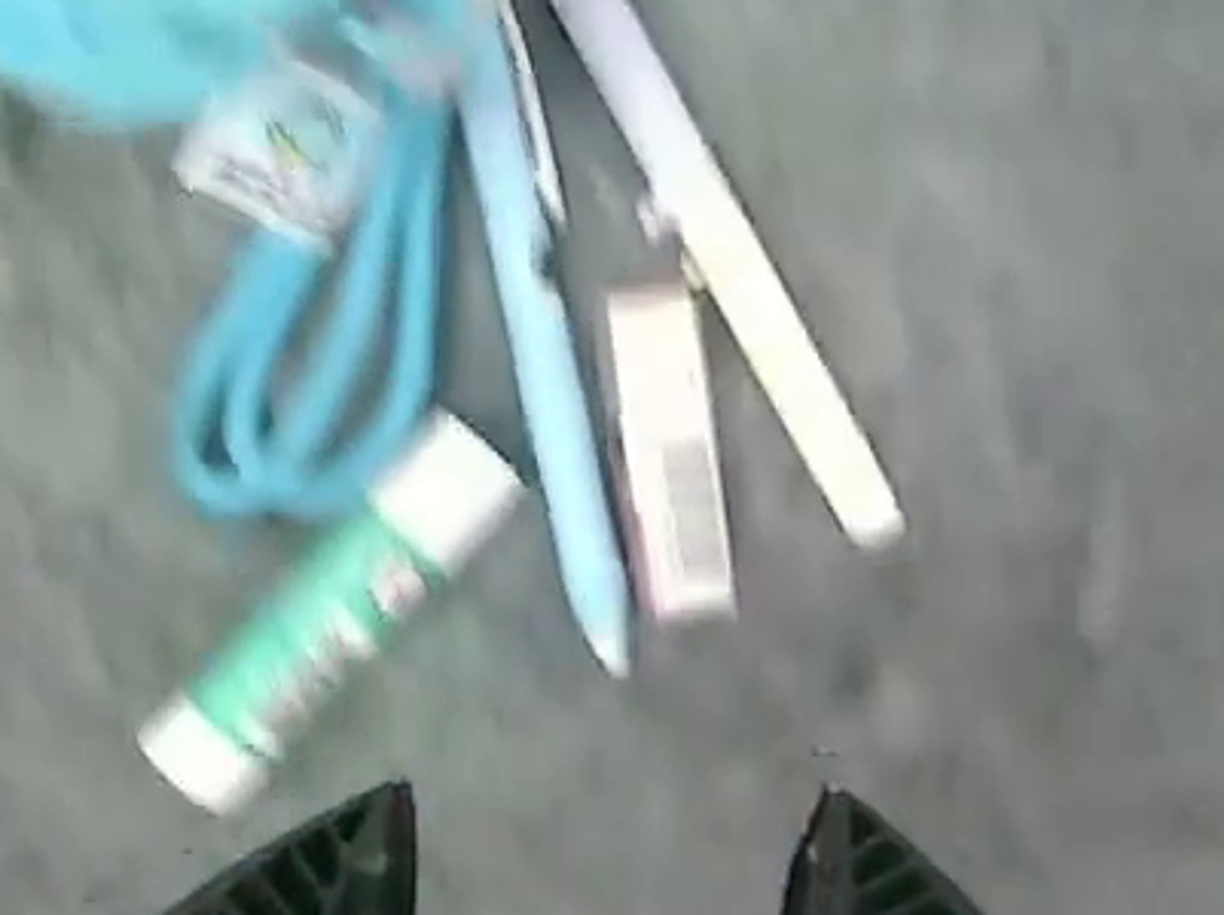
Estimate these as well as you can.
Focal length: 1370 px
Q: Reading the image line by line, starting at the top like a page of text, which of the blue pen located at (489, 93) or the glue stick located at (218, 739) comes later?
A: the glue stick
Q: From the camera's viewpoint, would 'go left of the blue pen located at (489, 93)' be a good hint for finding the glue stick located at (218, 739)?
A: yes
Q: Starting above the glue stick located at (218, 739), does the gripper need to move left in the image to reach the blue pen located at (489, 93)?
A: no
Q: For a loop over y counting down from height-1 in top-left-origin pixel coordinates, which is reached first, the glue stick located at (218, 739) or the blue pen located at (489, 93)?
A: the glue stick
